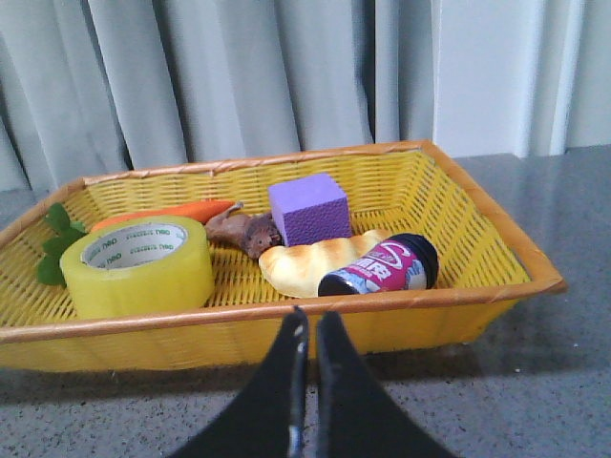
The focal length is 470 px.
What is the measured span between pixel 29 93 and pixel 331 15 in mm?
395

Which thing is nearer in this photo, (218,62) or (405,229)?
(405,229)

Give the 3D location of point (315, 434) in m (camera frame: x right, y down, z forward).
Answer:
(0.001, 0.046, 0.099)

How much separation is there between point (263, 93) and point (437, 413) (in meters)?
0.467

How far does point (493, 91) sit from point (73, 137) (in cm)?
56.3

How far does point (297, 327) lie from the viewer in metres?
0.101

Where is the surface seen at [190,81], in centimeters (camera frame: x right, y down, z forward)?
(-16.1, -18.6, 63.7)

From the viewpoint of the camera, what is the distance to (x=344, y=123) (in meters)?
0.655

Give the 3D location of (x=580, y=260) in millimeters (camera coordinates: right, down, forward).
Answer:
(231, 36, 402)

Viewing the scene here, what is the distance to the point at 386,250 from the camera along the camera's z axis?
1.066 feet

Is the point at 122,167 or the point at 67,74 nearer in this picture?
the point at 67,74

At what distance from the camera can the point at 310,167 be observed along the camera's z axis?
19.68 inches

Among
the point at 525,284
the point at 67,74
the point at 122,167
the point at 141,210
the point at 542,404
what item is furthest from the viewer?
the point at 122,167

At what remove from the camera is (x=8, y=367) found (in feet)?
1.112

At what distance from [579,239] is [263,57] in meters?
0.417

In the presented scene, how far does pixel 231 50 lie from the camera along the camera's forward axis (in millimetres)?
589

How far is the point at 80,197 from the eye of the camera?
0.499 metres

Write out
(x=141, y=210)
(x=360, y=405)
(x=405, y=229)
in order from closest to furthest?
1. (x=360, y=405)
2. (x=405, y=229)
3. (x=141, y=210)

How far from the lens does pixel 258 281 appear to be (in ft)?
1.326

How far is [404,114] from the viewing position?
2.154ft

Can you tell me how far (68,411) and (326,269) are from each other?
0.192 metres

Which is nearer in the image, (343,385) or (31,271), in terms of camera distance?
(343,385)

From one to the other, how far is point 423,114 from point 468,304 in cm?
45.7
